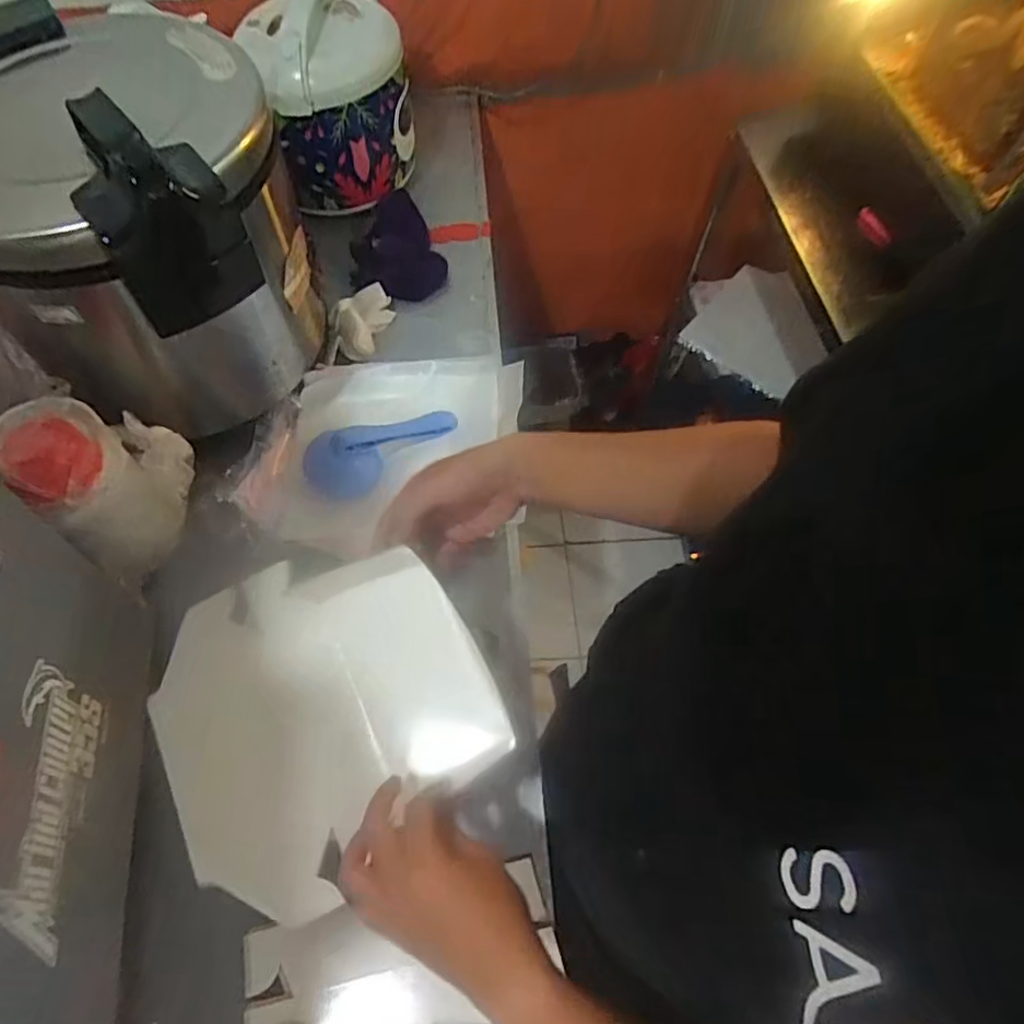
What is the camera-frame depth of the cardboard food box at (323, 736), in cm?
53.7
